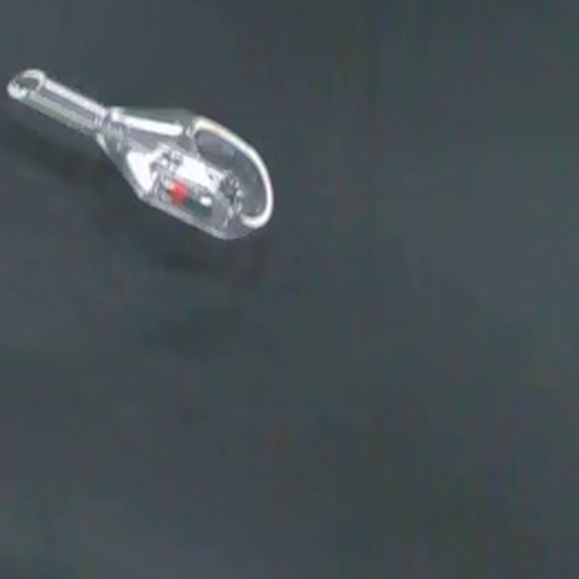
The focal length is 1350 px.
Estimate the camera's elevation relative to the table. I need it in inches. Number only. 14.4
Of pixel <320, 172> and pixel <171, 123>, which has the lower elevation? pixel <320, 172>
